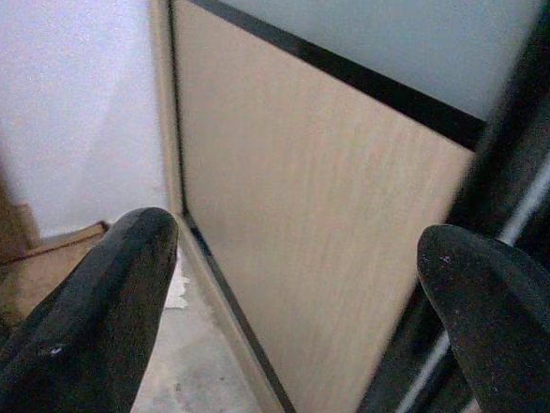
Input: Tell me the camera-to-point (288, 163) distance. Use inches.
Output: I'd say 20 in.
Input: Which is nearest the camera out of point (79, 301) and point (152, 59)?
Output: It looks like point (79, 301) is nearer.
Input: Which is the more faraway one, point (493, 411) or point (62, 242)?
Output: Point (62, 242) is further away.
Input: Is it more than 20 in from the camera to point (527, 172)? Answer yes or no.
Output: No.
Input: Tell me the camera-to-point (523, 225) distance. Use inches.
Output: The camera is 10 in from point (523, 225).
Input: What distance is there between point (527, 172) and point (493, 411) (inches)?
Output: I get 8 in.
